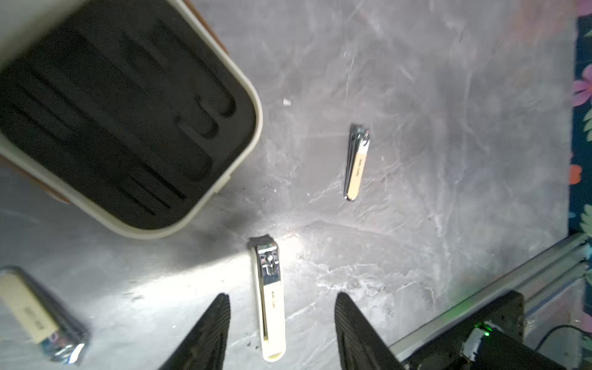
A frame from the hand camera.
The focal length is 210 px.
sideways move needed to align with the large clipper at column 271, row 298?
-> 0.011 meters left
Right or left: which way to slide the gripper toward the small clipper at column 356, row 163?
(A) right
(B) left
-> (A)
how much further does the gripper need to advance to be level with the small clipper at column 356, row 163
(A) 0.068 meters
(B) 0.098 meters
(C) 0.047 meters
(D) 0.140 meters
-> (B)
